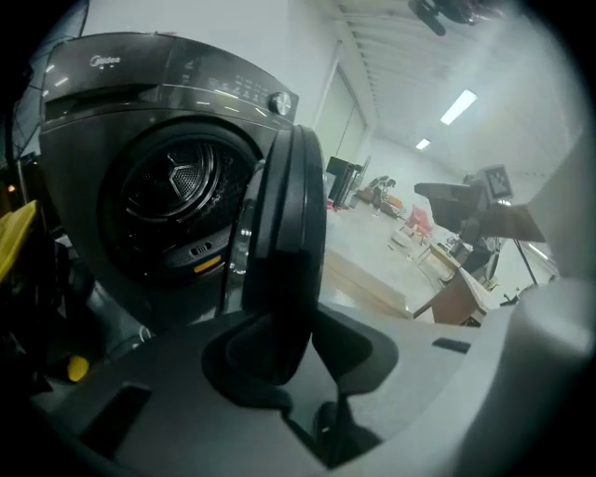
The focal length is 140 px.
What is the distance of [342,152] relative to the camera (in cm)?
330.5

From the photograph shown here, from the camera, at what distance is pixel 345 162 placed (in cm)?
218.4

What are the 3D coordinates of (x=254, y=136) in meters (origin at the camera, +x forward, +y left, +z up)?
(0.280, 0.101, 0.230)

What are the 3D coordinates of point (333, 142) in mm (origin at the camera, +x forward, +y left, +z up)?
(2640, -769, 2000)

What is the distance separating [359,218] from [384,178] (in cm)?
235.5

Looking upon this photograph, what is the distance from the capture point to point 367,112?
2.884m

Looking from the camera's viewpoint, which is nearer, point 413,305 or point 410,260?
point 413,305

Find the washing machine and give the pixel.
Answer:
[112, 102]

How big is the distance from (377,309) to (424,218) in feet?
12.334

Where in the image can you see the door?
(289,233)

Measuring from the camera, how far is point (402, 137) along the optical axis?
3.439 meters

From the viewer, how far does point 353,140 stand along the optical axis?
3.495m

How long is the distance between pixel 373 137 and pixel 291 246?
6.074 metres

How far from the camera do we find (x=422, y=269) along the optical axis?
216.8 cm

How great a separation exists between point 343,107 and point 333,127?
49.8 centimetres

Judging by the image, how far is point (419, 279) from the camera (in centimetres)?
186.6

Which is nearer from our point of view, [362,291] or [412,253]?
[362,291]

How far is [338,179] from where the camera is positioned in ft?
7.643
